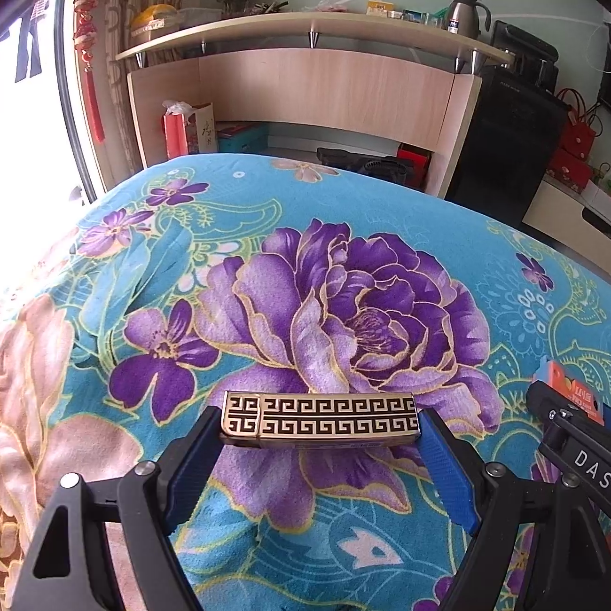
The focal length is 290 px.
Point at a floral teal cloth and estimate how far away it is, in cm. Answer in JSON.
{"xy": [214, 274], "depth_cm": 18.2}
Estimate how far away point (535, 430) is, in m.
0.14
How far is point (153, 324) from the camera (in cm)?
15.4
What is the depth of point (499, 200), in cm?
91.3
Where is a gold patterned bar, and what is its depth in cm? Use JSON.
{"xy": [255, 419], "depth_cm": 10.8}
